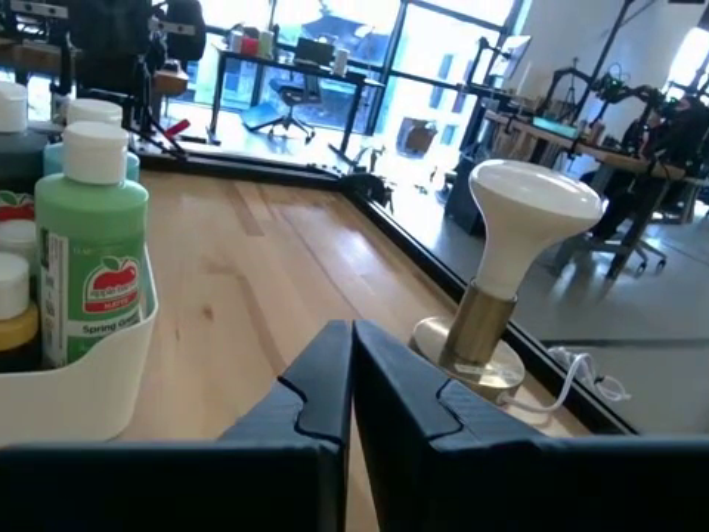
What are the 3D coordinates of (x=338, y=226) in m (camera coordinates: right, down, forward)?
(-0.023, -0.054, 0.665)

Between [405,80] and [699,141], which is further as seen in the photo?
[405,80]

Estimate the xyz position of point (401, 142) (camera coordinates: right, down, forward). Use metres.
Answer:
(0.464, -1.260, 4.974)

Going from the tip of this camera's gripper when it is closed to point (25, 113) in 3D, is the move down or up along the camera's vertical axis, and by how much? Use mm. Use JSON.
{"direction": "up", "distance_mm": 101}

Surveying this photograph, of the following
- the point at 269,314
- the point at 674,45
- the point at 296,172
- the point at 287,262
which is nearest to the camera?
the point at 269,314

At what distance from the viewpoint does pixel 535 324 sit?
8.465 ft

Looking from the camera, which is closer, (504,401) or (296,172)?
(504,401)

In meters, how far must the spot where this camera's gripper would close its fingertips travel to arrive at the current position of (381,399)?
0.028

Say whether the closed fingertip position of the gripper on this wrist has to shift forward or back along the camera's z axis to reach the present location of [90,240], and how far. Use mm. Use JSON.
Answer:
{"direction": "forward", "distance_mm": 95}

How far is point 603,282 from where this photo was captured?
3435 millimetres

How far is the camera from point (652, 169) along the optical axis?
3166 mm

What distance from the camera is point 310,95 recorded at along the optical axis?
15.026 feet

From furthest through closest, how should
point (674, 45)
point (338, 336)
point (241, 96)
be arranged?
1. point (241, 96)
2. point (674, 45)
3. point (338, 336)

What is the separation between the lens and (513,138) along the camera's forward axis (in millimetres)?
3814

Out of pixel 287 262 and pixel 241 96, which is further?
pixel 241 96

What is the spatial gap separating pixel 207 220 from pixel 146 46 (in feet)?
0.644

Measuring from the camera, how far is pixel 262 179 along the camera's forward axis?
75.1 centimetres

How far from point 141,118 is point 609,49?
13.527 ft

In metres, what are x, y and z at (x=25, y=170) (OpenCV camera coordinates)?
(-0.178, -0.051, 0.245)

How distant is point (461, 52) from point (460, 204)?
174.3cm

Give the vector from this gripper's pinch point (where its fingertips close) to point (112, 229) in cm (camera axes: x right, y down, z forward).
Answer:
(-11.0, -3.4, 9.8)

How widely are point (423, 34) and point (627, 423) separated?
4.765 metres

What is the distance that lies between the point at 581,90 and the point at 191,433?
4.197 m

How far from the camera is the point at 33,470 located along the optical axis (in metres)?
0.032

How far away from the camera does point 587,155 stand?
3.052 meters

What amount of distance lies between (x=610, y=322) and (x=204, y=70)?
3.637 metres

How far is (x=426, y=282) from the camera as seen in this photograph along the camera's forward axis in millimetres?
572
